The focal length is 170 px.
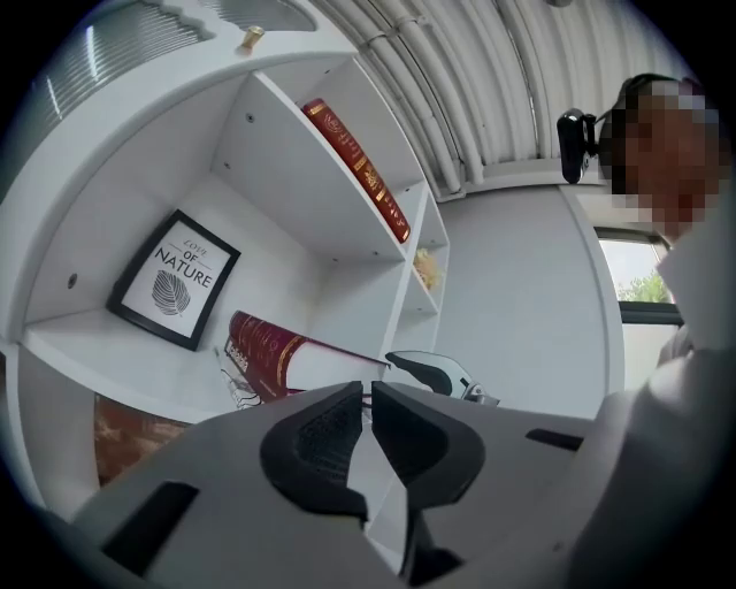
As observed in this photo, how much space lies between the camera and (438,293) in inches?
23.43

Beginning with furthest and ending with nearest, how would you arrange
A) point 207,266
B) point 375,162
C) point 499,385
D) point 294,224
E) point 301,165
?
1. point 499,385
2. point 375,162
3. point 294,224
4. point 207,266
5. point 301,165

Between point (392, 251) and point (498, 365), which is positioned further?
point (498, 365)

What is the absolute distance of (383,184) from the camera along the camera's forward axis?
0.865 ft

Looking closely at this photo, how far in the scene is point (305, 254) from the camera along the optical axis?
0.43 meters

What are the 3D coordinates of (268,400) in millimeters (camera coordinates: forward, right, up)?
(143, -99, -105)

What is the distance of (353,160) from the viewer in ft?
0.69

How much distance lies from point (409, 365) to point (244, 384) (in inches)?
7.93

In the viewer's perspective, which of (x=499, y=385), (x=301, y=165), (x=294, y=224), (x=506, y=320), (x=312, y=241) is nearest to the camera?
(x=301, y=165)

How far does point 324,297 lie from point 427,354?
1.025 ft

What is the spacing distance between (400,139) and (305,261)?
42.6 cm

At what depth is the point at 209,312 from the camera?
22.8 cm

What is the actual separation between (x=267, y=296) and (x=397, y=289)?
11.07 inches

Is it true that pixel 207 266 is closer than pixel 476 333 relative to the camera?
Yes

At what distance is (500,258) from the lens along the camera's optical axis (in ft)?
2.72

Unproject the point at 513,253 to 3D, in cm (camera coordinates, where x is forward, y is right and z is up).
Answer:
(79.7, 81.4, 23.3)

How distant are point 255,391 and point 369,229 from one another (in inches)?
11.65

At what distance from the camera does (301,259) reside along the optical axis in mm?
426

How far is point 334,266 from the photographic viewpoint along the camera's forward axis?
0.48m

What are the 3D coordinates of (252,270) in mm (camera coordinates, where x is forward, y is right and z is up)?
(329, -246, 52)

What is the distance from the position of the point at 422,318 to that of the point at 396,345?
0.438ft

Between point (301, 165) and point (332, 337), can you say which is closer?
point (301, 165)

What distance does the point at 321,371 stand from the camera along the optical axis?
0.527ft
